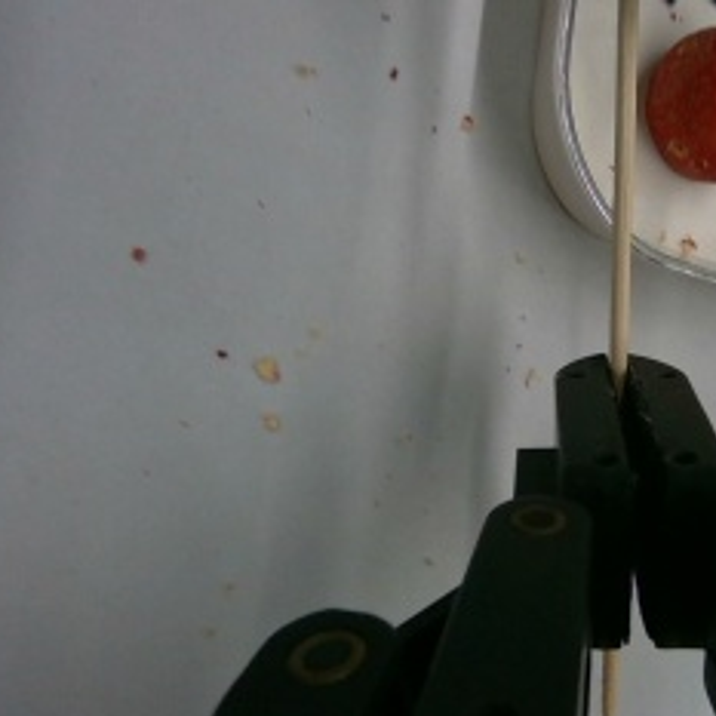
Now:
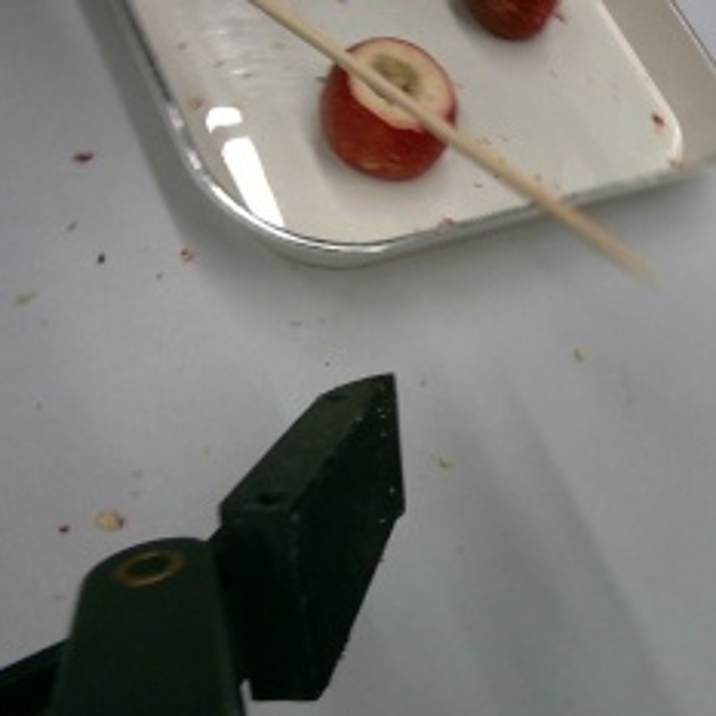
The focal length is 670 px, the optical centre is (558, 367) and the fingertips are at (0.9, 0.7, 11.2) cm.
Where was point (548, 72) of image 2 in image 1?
out of view
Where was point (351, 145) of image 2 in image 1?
[677, 123]
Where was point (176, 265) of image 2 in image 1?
[454, 128]
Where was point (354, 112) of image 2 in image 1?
[714, 104]
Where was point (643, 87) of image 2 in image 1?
out of view
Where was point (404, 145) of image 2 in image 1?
out of view
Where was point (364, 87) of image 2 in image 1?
out of view
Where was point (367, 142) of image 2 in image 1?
[696, 135]
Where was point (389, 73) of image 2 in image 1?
out of view
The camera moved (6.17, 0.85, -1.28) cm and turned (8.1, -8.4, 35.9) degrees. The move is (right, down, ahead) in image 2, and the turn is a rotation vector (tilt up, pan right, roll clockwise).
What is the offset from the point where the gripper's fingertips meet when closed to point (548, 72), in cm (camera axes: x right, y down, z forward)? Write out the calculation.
In image 1: out of view, so can't triangulate
Depth ≈ 19.8 cm
Right of the camera = (x − centre x) × depth ÷ focal length = (548 − 558) × 19.8 ÷ 670 = -0.3 cm
Down from the camera = (y − centre y) × depth ÷ focal length = (72 − 367) × 19.8 ÷ 670 = -8.7 cm
Offset = (right, down, depth) − fingertips = (-0.3, -8.7, 19.8) − (0.9, 0.7, 11.2) = (-1.2, -9.4, 8.6) cm
Is that point where the fingertips would close? no
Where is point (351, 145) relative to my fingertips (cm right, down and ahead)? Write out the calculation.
In image 1: (677, 123)
Lens distortion: small
With the camera's turn undone = (677, 123) rotated by (-8.1, 8.4, -35.9) degrees = (631, 165)
Disparity in x = 631 − 351 = 280 px
Pixels from centre = 631 − 558 = 73 px
Depth = (focal length × move right − pixels from centre × move ahead) ÷ disparity = (670 × 6.17 − 73 × (-1.28)) ÷ 280 = (4133.9 − (-93.44)) ÷ 280 = 4227.34 ÷ 280 = 15.1 cm
Right of the camera = (x − centre x) × depth ÷ focal length = (351 − 558) × 15.1 ÷ 670 = -4.7 cm
Down from the camera = (y − centre y) × depth ÷ focal length = (145 − 367) × 15.1 ÷ 670 = -5.0 cm
Offset = (right, down, depth) − fingertips = (-4.7, -5.0, 15.1) − (0.9, 0.7, 11.2) = (-5.6, -5.7, 3.9) cm
Is that point where the fingertips would close? no
